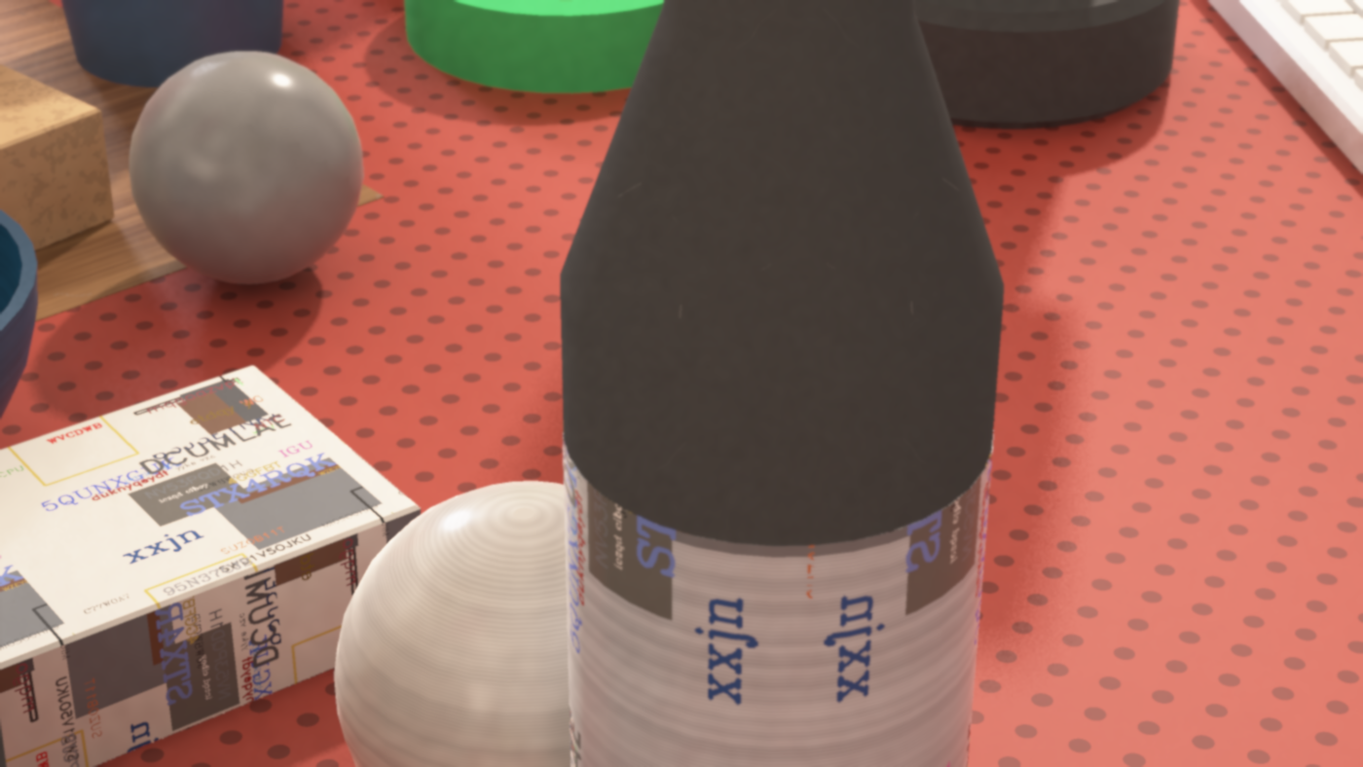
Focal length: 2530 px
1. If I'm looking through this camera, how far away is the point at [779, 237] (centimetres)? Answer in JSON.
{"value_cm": 31.2}
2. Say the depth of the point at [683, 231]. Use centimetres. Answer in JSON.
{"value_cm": 31.5}
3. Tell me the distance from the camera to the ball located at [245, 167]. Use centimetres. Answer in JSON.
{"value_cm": 59.1}
